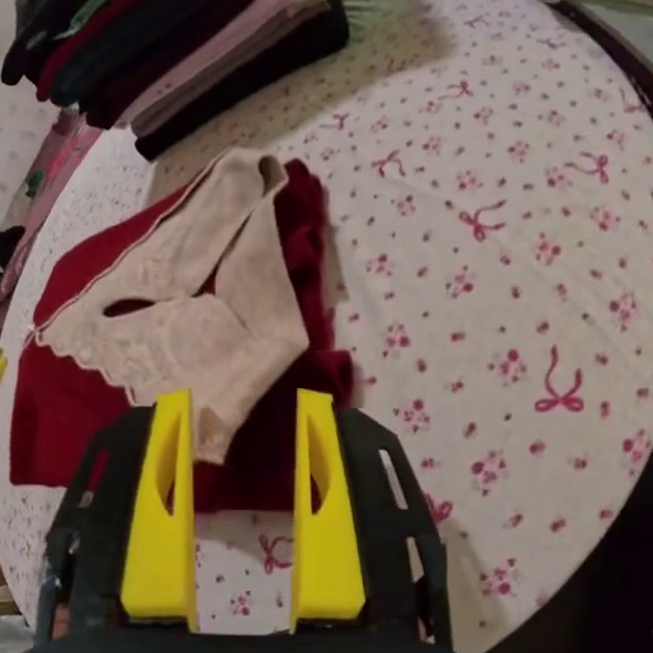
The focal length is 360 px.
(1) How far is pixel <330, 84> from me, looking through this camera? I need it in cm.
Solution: 37 centimeters
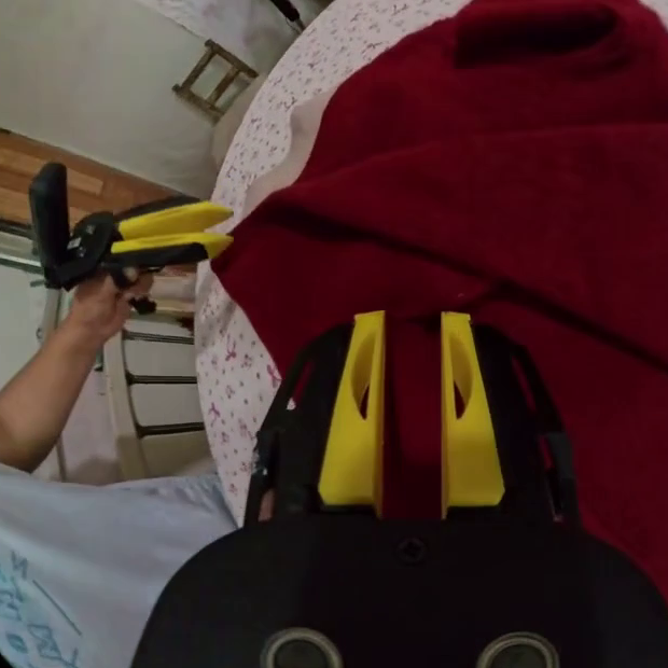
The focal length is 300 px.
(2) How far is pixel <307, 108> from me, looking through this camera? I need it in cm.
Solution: 33 centimeters
